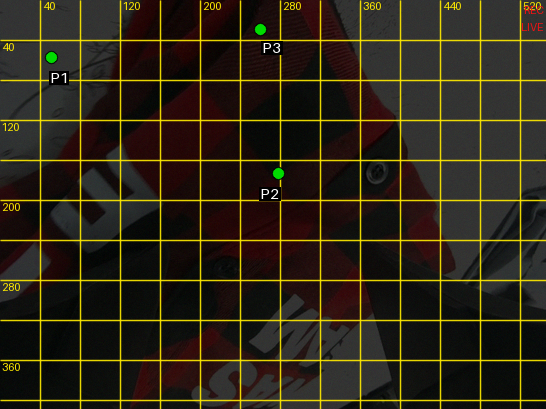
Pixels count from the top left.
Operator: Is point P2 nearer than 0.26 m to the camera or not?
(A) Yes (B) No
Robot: A
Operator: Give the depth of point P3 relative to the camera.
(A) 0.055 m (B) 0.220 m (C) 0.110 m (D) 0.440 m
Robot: C
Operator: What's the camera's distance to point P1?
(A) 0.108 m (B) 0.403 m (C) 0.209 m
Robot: A
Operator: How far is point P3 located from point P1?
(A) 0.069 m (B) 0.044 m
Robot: A
